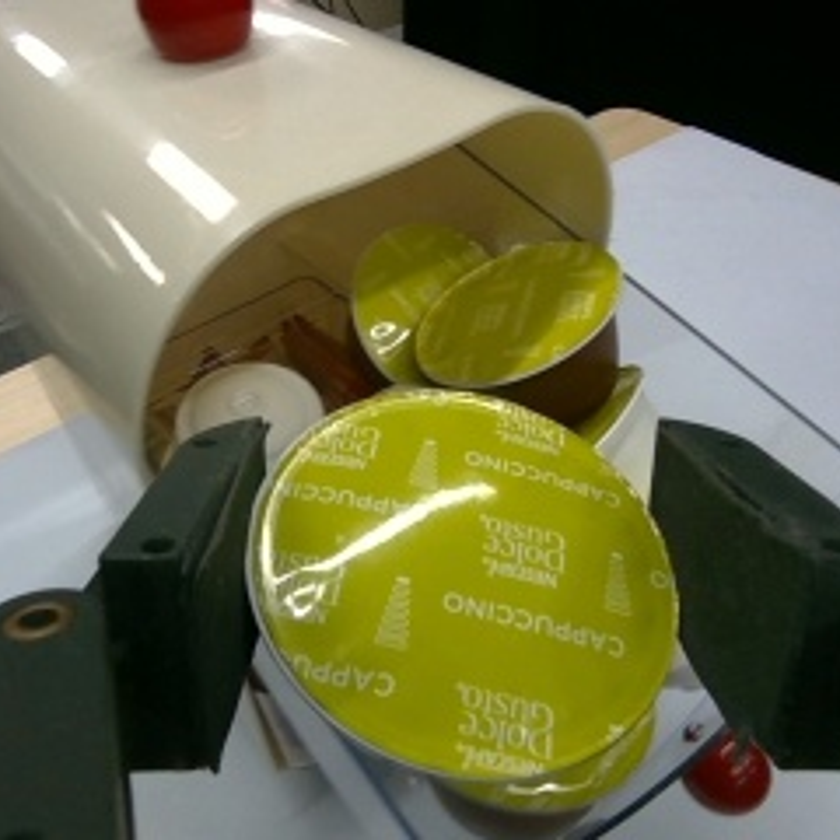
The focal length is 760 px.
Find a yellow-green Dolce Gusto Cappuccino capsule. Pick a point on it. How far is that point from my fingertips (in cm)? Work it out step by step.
Where the fingertips would meet: pixel (464, 471), depth ~ 11.4 cm
Yellow-green Dolce Gusto Cappuccino capsule: pixel (463, 593), depth ~ 8.9 cm
Ahead = object depth - fingertip depth = 8.9 - 11.4 = -2.5 cm
Right of the fingertips ~ -0.2 cm
Down from the fingertips ~ 1.3 cm
Total distance = sqrt(ahead**2 + right**2 + down**2) = sqrt((-2.5)**2 + (-0.2)**2 + 1.3**2) = 2.8 cm
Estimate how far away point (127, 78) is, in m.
0.168
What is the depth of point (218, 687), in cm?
7.8
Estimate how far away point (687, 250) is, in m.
0.479
